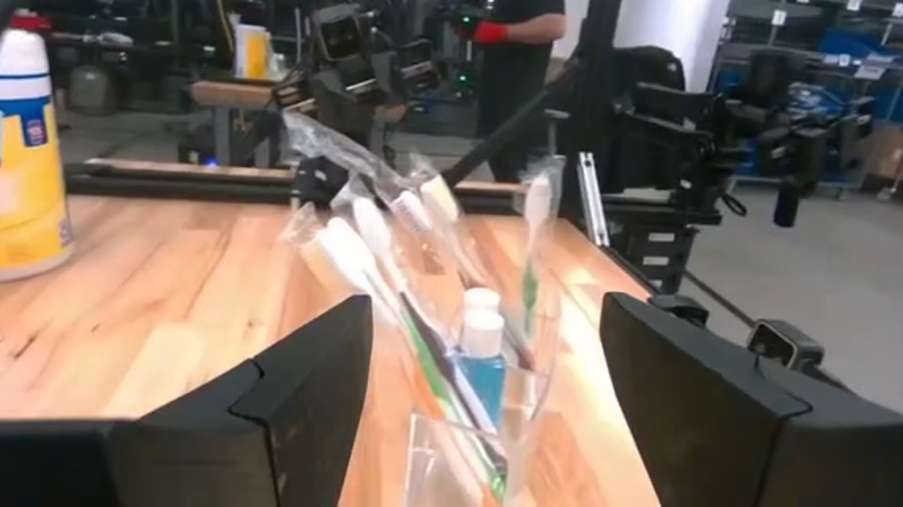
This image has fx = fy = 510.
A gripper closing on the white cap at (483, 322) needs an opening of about 0.025 m.
